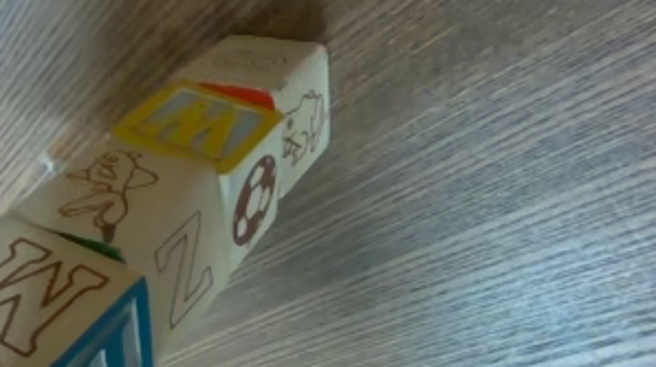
How much more remote from the camera is the surface at 476,220 than the surface at 230,262 (m)? Answer: 0.039
What's the length of the vector from the surface at 311,291 to the surface at 613,359 (m)? Answer: 0.089
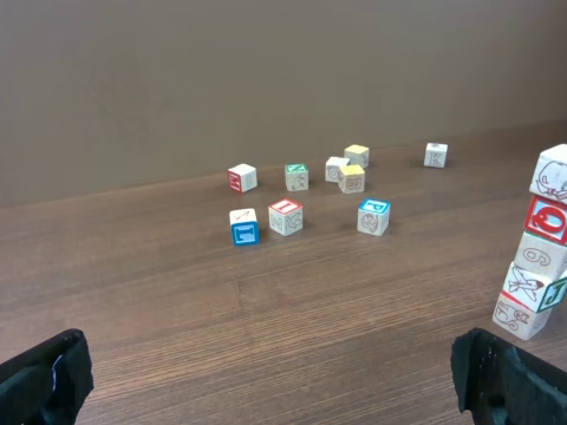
How much more remote from the camera is the surface at 97,167 than the surface at 38,260 (m)? Answer: 0.140
What's the length of the vector from the surface at 38,260 to the surface at 321,399 (m)? Answer: 0.357
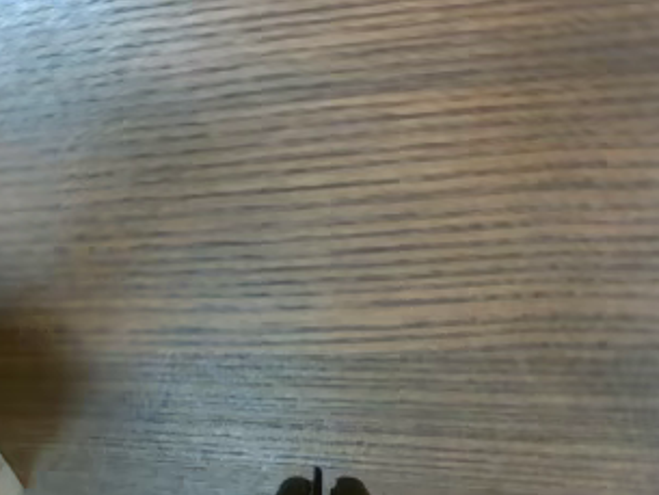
What's the length of the vector from the surface at 273,333 to the surface at 552,128 (m)? Answer: 0.068
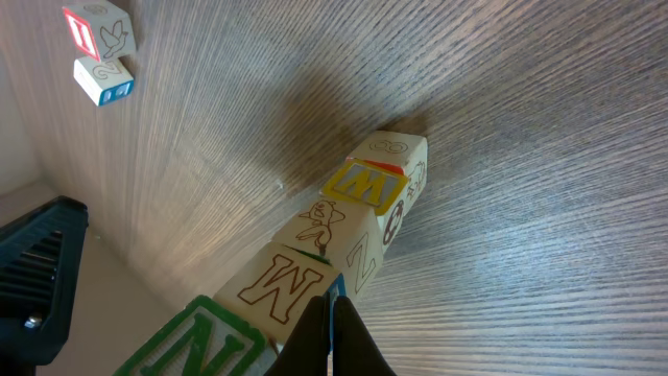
What's the length of the vector from the surface at 383,168 to the surface at 462,21 (m)? Answer: 0.066
